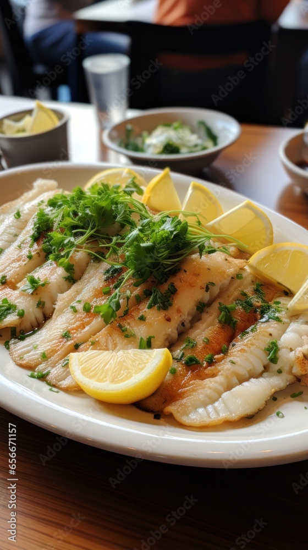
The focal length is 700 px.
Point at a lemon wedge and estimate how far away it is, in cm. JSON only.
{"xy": [120, 373], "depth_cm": 45.8}
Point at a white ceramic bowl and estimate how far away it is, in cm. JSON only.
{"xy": [174, 115], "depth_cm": 78.4}
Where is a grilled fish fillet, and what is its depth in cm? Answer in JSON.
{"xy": [155, 318], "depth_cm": 48.9}
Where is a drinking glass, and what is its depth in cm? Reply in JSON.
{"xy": [108, 86], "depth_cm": 82.9}
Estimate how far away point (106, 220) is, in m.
0.53
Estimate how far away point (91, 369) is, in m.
0.46
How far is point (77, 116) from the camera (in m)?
0.89
